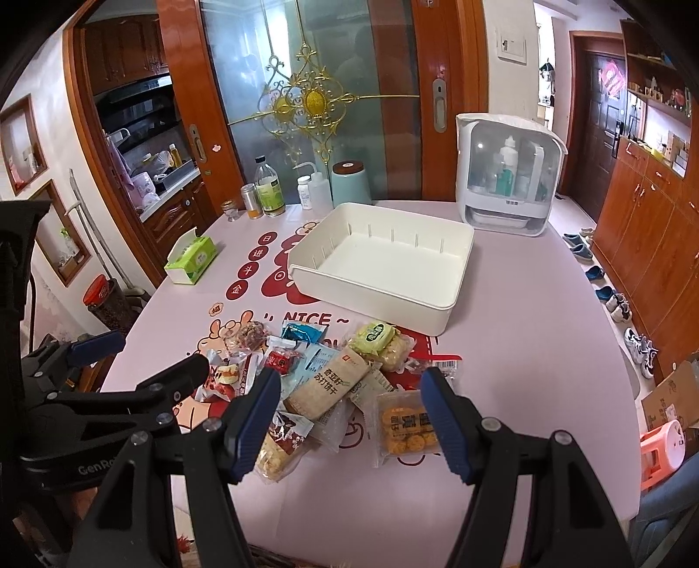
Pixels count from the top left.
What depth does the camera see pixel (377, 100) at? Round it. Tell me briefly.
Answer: Approximately 59cm.
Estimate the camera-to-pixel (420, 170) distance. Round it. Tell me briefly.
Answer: Roughly 73cm from the viewpoint.
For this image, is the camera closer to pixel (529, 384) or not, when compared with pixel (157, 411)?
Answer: No.
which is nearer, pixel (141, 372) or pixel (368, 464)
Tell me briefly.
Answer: That's pixel (368, 464).
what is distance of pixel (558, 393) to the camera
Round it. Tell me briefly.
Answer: Its depth is about 32cm.
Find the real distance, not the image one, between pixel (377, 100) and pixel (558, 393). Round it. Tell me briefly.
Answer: Around 80cm, point to point.
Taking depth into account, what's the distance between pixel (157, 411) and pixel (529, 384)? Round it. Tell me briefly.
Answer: About 46cm.
